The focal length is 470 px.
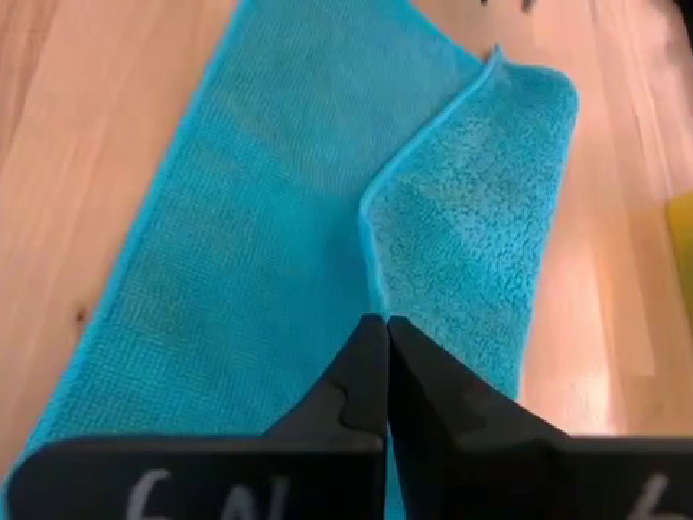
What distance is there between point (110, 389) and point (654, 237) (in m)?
0.399

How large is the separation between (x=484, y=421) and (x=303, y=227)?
14.1cm

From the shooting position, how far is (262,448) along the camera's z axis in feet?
0.112

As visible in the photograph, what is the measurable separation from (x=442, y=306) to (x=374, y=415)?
0.527 feet

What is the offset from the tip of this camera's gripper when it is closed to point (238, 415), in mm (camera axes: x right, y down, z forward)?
(-47, 33, 47)

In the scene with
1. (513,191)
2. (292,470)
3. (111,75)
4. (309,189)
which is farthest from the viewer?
(513,191)

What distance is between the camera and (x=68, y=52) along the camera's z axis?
0.161 meters

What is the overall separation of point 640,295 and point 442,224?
0.199 m

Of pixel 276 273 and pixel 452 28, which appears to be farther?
pixel 452 28

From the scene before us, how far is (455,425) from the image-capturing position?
59 millimetres

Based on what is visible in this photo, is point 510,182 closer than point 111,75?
No

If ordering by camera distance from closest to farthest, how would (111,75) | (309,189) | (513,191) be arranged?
(111,75) → (309,189) → (513,191)

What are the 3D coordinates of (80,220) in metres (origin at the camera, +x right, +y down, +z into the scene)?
(-0.085, -0.013, 0.149)

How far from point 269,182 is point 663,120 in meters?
0.446

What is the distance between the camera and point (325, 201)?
7.93 inches

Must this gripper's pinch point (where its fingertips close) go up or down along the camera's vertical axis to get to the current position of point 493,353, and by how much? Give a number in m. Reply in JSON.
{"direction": "down", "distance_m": 0.026}

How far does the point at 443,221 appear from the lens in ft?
0.757

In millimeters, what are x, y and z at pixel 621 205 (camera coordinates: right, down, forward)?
(210, -41, 356)

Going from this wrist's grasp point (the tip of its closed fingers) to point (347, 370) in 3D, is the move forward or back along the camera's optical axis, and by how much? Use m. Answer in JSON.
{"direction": "back", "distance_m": 0.034}

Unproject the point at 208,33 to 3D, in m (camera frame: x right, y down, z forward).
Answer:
(-0.057, -0.094, 0.194)

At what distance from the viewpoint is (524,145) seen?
0.277 metres

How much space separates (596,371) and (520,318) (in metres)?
0.082

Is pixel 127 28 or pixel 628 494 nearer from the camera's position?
pixel 628 494

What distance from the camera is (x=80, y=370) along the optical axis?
13.5cm

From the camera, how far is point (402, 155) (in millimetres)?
232

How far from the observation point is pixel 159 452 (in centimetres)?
3.4

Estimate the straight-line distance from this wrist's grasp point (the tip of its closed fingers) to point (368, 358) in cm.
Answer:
3.1
